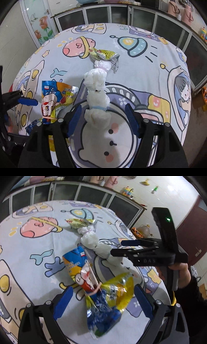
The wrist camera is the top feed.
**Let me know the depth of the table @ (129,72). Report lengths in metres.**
0.210

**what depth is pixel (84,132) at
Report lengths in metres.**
0.140

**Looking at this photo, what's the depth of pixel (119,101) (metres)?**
0.171

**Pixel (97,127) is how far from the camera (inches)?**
5.3

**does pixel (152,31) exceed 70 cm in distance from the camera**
yep

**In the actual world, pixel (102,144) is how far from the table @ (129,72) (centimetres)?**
18.9

